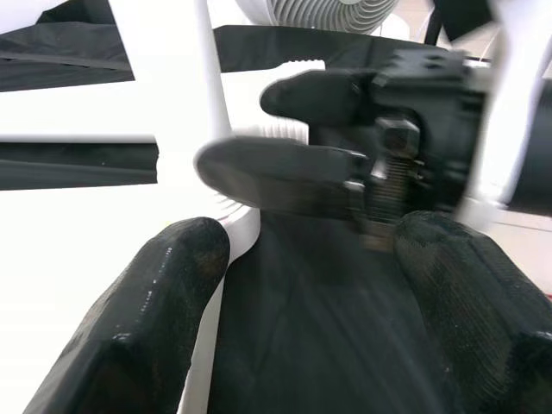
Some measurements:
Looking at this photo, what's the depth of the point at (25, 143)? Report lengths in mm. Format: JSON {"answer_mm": 304}
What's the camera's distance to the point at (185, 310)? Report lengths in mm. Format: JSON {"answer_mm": 71}
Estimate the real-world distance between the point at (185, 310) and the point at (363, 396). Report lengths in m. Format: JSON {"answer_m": 0.122}
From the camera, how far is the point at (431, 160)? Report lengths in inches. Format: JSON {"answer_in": 4.3}
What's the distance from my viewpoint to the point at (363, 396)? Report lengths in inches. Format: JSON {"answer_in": 6.1}
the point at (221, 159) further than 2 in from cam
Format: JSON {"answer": true}
